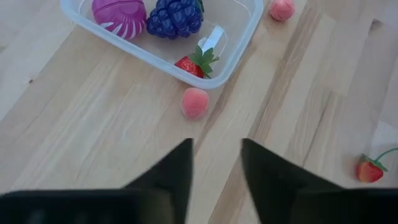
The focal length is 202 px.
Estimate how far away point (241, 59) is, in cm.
24.4
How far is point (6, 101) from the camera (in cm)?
20.7
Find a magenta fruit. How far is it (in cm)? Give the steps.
Position in the image: (119, 16)
Opposite edges: (95, 19), (146, 19)
Apparent span = 146 - 95 = 51 px
True span ≈ 5.0 cm
Depth = focal length × true span / apparent span = 202 × 5.0 / 51 = 19.8 cm
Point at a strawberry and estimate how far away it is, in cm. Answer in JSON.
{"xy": [194, 64], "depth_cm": 20.4}
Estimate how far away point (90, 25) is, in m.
0.181
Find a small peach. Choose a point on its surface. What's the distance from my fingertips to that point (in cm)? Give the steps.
Where the fingertips would meet: at (219, 149), depth ≈ 11.0 cm
Small peach: at (196, 102), depth ≈ 19.9 cm
Forward = object depth - fingertip depth = 19.9 - 11.0 = 8.9 cm
Right of the fingertips ≈ -1.4 cm
Down from the fingertips ≈ -3.0 cm
Straight-line distance = √(forward² + right² + down²) = √(8.9² + (-1.4)² + (-3.0)²) = 9.5 cm
